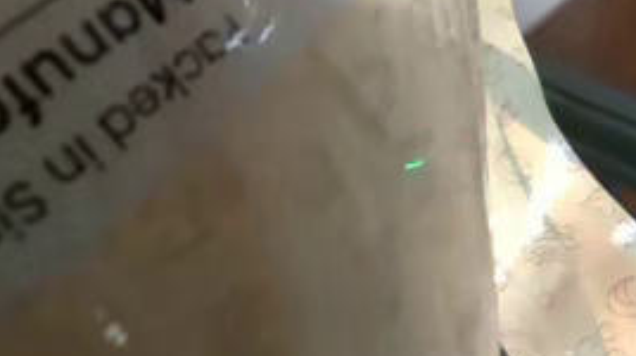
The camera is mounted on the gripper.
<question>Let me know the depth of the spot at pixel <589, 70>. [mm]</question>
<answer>Close to 818mm.</answer>
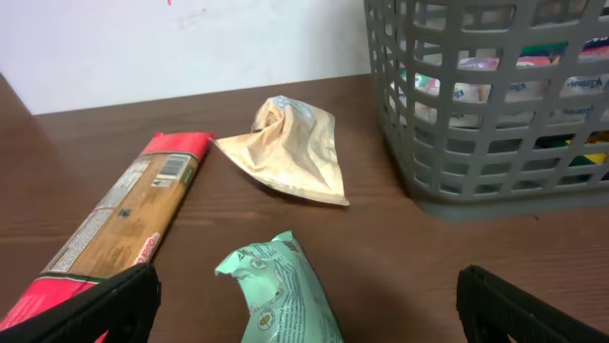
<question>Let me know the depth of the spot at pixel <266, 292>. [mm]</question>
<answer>Close to 223mm.</answer>
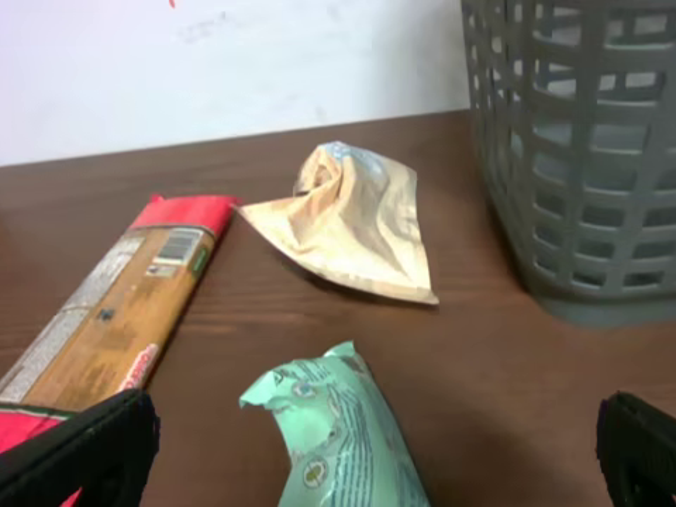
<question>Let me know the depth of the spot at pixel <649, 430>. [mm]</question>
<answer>Close to 72mm.</answer>
